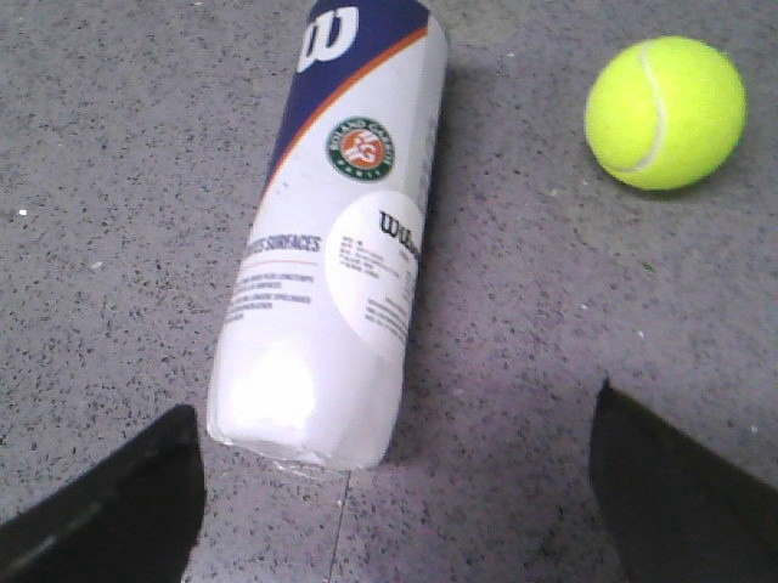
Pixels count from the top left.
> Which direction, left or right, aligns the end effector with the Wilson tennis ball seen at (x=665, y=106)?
right
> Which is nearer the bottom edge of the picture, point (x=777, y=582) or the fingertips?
point (x=777, y=582)
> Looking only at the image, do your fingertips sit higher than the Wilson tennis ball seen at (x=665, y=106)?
no
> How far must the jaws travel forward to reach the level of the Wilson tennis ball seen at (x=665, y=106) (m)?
0.166
